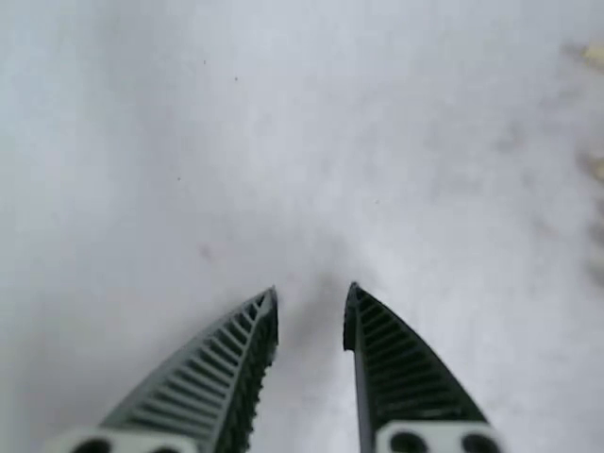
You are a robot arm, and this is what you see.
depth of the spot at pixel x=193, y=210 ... 15.7cm.
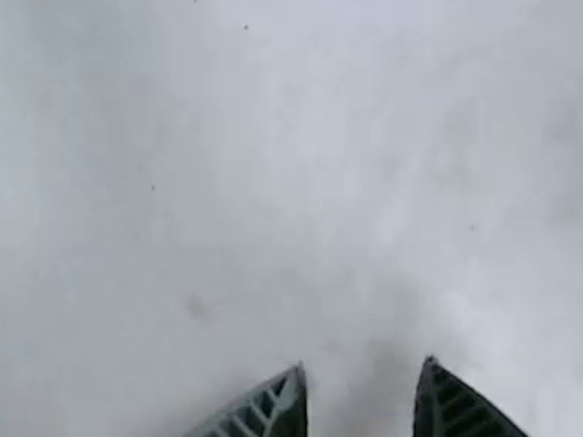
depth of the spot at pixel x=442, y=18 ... 15.3cm.
